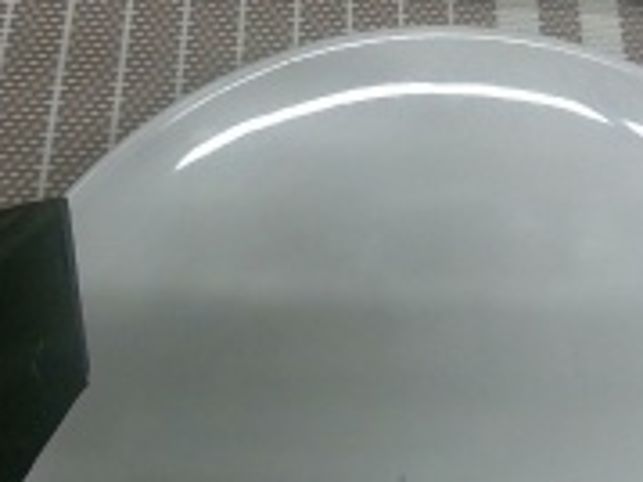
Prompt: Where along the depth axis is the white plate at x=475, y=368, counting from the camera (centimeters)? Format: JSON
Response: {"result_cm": 16.1}

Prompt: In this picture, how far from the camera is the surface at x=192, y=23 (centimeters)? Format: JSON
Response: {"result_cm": 18.4}

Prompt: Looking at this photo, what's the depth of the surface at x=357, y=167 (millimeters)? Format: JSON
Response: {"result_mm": 167}

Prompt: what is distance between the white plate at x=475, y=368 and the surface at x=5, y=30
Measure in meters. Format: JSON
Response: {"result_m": 0.127}

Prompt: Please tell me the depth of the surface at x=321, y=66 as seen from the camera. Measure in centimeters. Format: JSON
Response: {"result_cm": 16.3}

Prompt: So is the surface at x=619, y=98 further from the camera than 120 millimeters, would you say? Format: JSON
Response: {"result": true}

